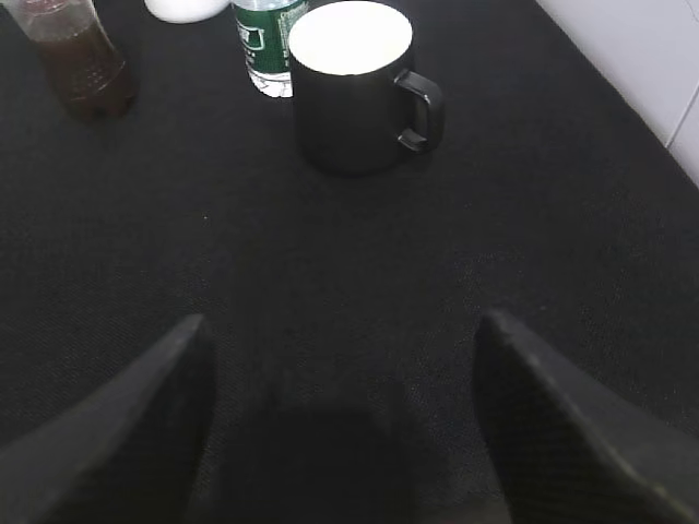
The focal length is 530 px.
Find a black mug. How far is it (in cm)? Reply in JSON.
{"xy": [352, 87], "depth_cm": 34.1}
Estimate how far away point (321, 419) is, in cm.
28.8
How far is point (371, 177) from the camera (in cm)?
39.0
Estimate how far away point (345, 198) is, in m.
0.379
